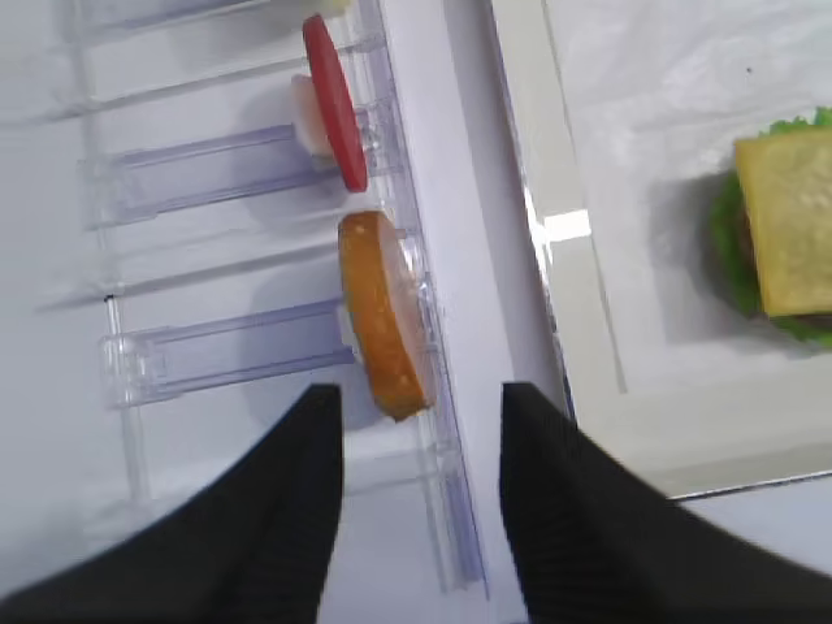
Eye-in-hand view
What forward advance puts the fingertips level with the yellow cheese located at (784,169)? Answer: Something like 17.9 cm.
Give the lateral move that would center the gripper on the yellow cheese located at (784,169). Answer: Something like 16.3 cm to the right.
